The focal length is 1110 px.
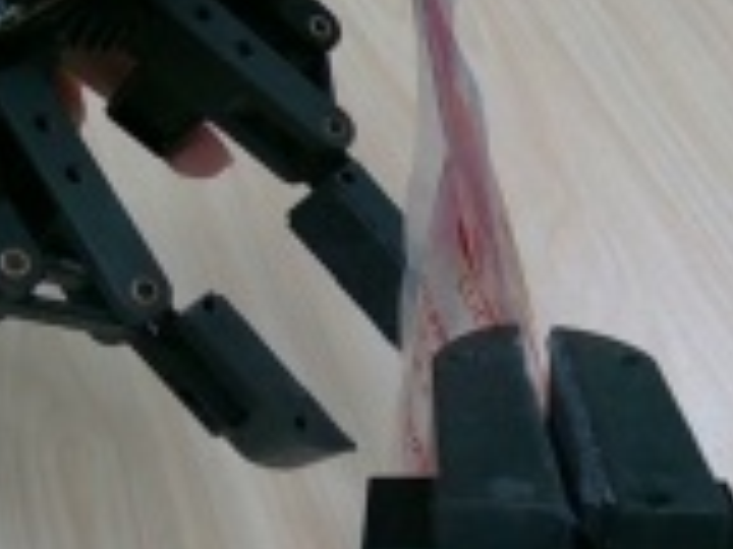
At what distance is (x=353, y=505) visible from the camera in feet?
1.045

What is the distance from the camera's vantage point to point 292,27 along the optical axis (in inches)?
9.02

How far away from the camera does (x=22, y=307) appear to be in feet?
0.623

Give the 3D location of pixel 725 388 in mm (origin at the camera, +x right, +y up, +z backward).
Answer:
(112, -36, -338)

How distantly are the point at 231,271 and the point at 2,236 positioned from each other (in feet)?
0.623

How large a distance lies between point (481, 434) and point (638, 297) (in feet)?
0.934

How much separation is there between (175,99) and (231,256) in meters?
0.145

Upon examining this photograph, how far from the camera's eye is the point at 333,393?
344mm

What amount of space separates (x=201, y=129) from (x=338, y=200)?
0.135 feet

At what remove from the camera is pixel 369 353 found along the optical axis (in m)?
0.353

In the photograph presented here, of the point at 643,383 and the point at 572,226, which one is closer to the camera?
the point at 643,383

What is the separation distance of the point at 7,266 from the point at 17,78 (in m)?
0.033

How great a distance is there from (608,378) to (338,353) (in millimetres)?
259

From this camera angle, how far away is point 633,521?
0.075 m

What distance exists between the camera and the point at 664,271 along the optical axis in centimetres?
36.8

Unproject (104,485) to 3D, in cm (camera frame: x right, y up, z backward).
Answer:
(-7.6, -6.3, -32.7)

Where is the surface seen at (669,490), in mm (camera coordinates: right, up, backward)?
(22, -16, -78)

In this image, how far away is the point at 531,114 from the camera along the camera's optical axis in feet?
1.370

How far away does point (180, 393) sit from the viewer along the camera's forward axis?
205 mm
